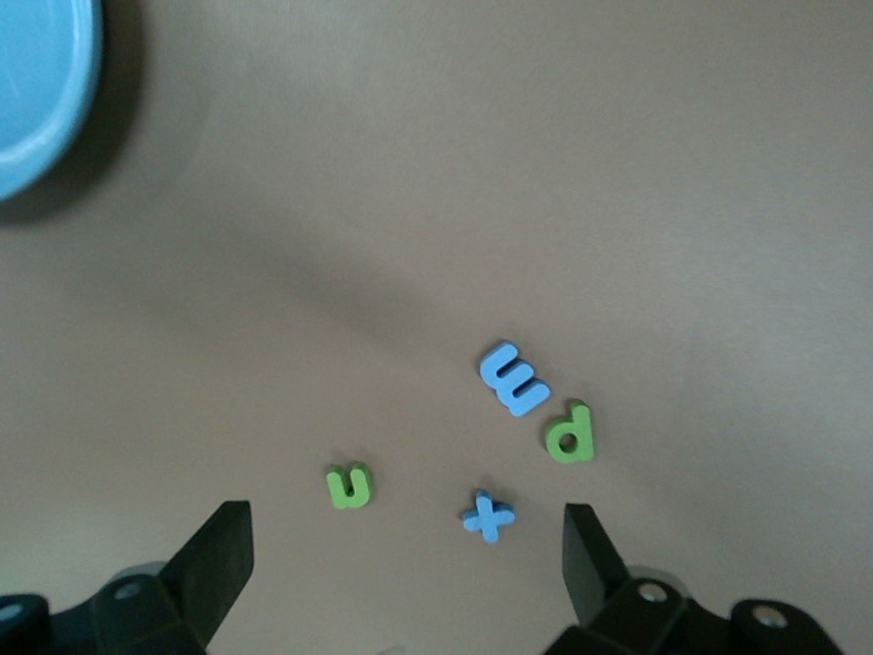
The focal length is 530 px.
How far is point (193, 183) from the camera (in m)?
0.275
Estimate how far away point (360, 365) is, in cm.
29.1
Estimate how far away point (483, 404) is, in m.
0.289
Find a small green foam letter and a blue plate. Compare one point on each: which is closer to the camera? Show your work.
Small green foam letter: at (349, 487), depth: about 30.9 cm
Blue plate: at (49, 37), depth: about 26.0 cm
Comparison: 26.0 < 30.9
Answer: blue plate
